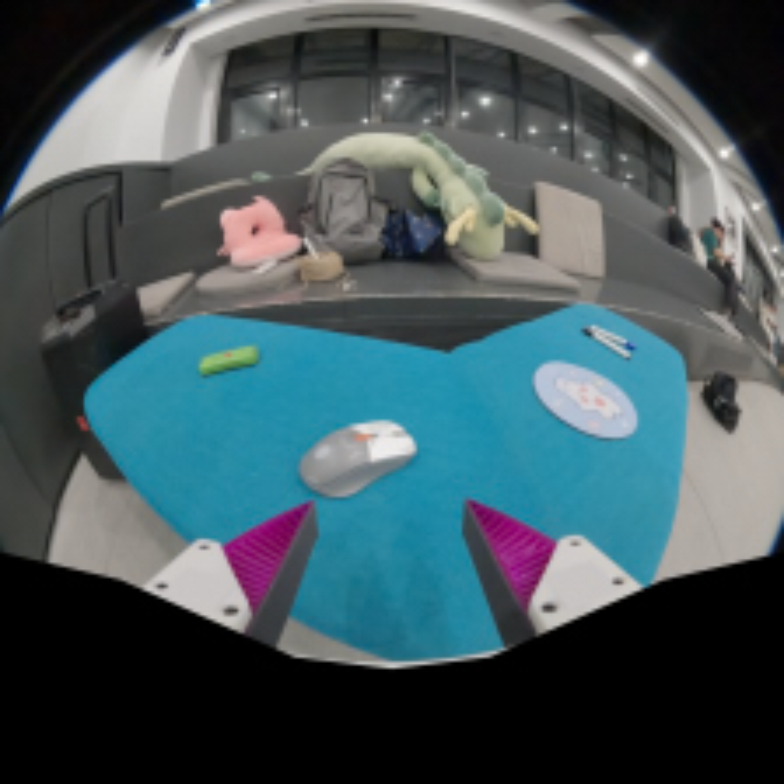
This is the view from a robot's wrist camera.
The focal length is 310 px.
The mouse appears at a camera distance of 0.296m.
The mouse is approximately 0.066m in width.
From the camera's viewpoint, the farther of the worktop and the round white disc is the round white disc.
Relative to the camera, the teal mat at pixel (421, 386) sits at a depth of 0.455m.
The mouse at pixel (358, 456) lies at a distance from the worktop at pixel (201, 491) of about 0.189m.
